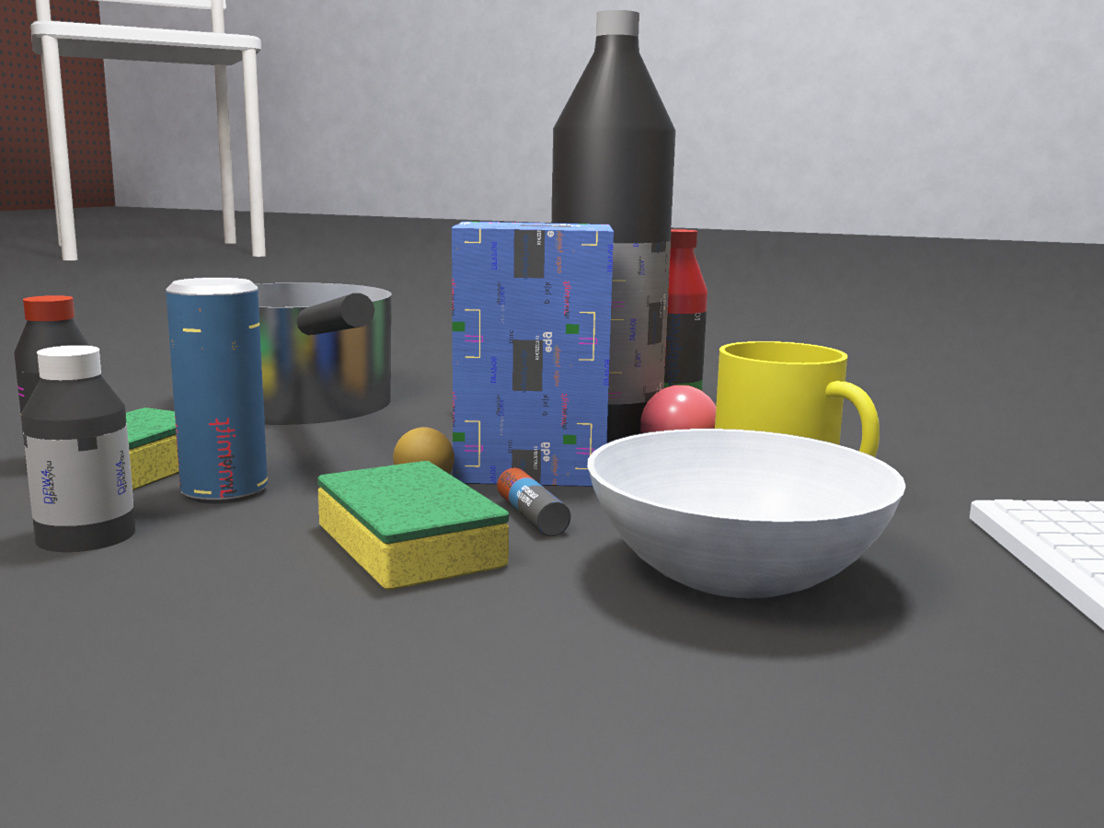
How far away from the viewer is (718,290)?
1775mm

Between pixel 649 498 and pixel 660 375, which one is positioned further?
pixel 660 375

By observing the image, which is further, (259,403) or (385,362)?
(385,362)

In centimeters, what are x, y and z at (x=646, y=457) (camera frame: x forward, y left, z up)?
(58.1, -5.4, -2.5)

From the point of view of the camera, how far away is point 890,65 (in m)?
3.29

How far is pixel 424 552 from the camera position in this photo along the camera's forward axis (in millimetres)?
505

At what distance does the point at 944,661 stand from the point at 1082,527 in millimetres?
178

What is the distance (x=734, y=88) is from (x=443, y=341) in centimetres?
259.4

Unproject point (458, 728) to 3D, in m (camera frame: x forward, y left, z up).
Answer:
(0.381, 0.035, -0.118)

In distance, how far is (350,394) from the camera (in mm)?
831

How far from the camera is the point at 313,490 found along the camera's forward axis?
65.1cm

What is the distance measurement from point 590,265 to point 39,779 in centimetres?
41.5

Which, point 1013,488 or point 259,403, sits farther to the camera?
point 1013,488

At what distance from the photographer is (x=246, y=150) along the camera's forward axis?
13.531ft

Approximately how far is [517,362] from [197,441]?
0.664 feet

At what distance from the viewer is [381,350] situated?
855 millimetres

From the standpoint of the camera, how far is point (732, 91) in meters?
3.47
